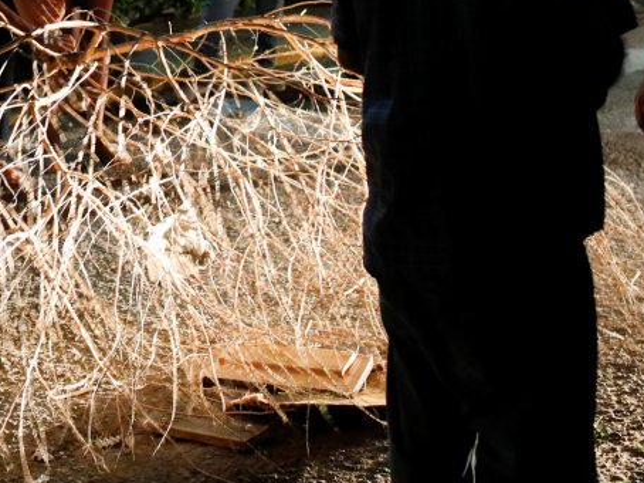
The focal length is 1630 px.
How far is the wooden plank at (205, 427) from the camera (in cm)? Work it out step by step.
Edge pixels: (139, 420), (268, 434)
True size ~ 35.3 cm
Apparent size = sqrt((268 - 139)**2 + (434 - 420)**2) = 130 px
Distance from the camera = focal length * true size / apparent size = 1630 * 35.3 / 130 = 442.6 cm
